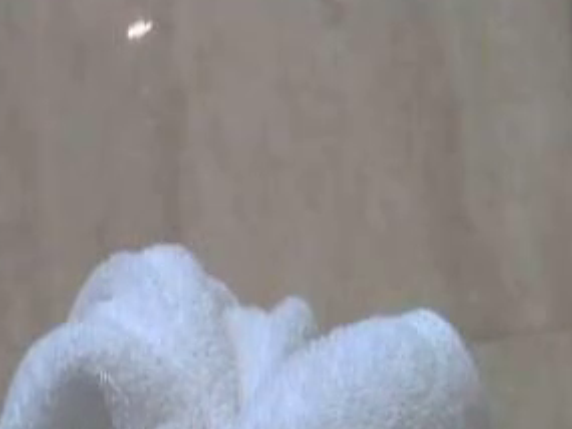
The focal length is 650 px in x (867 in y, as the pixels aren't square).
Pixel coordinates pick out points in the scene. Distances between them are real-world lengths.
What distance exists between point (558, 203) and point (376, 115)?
0.127m

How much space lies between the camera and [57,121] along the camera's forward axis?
424 mm

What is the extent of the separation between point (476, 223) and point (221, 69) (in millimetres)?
185

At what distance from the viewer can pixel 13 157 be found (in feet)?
1.374

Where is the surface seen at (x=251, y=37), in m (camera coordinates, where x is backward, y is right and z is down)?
(-0.444, -0.024, -0.088)

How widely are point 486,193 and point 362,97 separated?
95 millimetres

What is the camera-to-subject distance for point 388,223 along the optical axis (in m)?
0.442

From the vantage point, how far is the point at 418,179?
1.469 feet

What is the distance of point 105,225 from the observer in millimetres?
421

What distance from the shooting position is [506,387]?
0.439 m

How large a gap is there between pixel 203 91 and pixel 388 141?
0.125 meters

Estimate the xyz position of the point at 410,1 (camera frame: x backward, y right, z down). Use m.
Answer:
(-0.458, 0.081, -0.105)

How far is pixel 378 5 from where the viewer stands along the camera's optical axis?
0.455 meters

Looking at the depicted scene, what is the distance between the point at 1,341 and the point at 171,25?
0.195m

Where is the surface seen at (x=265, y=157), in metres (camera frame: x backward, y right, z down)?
(-0.438, -0.014, -0.028)

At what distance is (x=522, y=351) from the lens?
442 millimetres

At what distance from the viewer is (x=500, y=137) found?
456 mm

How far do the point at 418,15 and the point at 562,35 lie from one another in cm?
9.5
